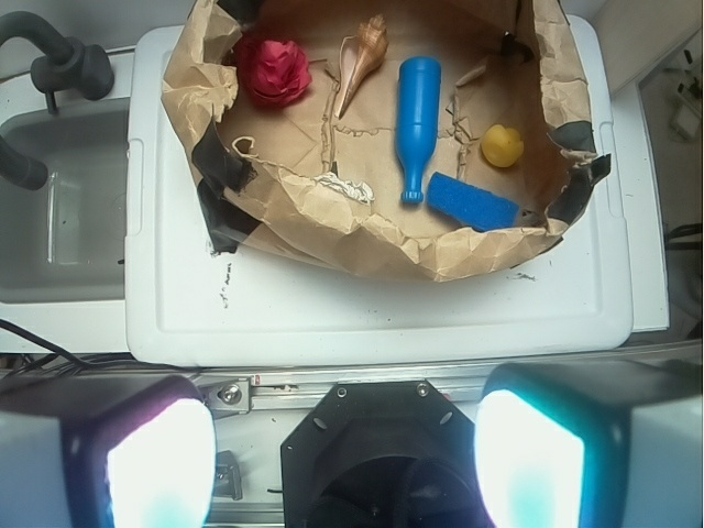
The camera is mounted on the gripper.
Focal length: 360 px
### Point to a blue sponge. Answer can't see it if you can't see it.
<474, 202>

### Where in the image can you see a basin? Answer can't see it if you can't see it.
<83, 209>

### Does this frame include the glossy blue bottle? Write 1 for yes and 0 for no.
1

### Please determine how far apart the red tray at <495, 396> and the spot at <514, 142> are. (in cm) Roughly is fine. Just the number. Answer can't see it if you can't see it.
can't see it

